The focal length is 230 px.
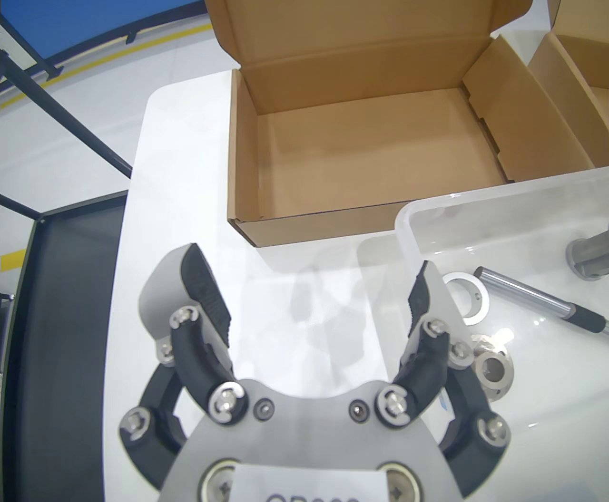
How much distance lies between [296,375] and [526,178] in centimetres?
31.2

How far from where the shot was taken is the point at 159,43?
54.75 inches

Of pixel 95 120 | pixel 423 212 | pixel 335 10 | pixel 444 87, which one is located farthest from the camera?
pixel 95 120

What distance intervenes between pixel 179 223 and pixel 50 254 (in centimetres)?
54.7

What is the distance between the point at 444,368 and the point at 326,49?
321 millimetres

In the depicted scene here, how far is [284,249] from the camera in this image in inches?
9.73

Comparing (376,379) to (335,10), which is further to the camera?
(335,10)

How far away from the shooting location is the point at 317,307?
0.222 metres

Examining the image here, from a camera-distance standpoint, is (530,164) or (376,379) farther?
(530,164)

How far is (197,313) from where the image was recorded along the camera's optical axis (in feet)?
0.273

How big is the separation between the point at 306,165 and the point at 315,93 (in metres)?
0.103

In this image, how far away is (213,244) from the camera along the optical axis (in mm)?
259

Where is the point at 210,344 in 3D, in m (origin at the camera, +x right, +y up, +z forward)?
(-0.034, -0.034, 0.083)

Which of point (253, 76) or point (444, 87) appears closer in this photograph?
point (253, 76)

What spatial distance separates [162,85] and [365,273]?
5.430 ft

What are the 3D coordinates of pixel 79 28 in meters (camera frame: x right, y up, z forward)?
(-1.400, 1.419, 1.220)

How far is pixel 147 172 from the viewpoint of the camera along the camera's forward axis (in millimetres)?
308

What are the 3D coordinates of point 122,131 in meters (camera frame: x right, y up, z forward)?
(-0.972, 0.666, 1.181)

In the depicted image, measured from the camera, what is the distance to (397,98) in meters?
0.298

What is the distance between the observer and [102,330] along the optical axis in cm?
43.1

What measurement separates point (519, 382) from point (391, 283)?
137mm

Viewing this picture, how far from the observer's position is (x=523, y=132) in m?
0.227

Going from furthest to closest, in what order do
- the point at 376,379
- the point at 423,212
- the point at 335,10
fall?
the point at 335,10 > the point at 376,379 > the point at 423,212
